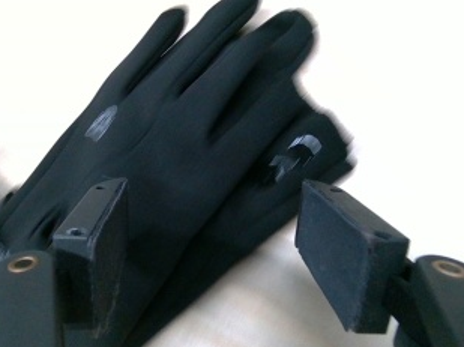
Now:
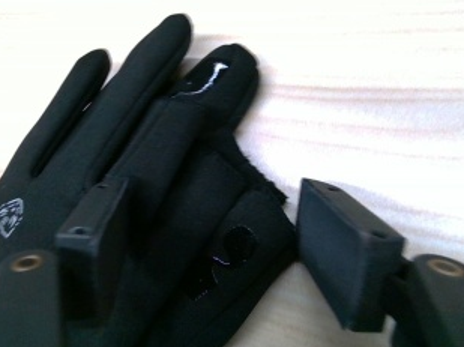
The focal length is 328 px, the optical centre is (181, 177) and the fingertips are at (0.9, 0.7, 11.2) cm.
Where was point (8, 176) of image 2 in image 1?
[103, 93]
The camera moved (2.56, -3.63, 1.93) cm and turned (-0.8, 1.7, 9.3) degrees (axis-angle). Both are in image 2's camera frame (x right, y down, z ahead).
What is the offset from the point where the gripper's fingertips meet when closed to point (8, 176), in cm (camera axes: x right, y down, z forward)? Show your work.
Match in image 1: (103, 93)
Lens distortion: small
Corrected for the turn = (103, 93) rotated by (0.8, -1.7, -9.3) degrees = (79, 102)
Disparity in y = 102 - 176 = -74 px
Pixels from centre = 102 - 177 = -75 px
Depth = (focal length * move down - pixels from centre * move ahead) / disparity = (328 * (-3.63) - (-75) * 1.93) / (-74) = (-1190.64 - (-144.75)) / (-74) = -1045.89 / (-74) = 14.1 cm
Right of the camera = (x - centre x) * depth / focal length = (8 - 181) * 14.1 / 328 = -7.4 cm
Down from the camera = (y - centre y) * depth / focal length = (176 - 177) * 14.1 / 328 = 0.0 cm
From the fingertips = (right, down, depth) - fingertips = (-7.4, 0.0, 14.1) - (0.9, 0.7, 11.2) = (-8.3, -0.7, 2.9) cm
Would closing now pinch that exact spot? no
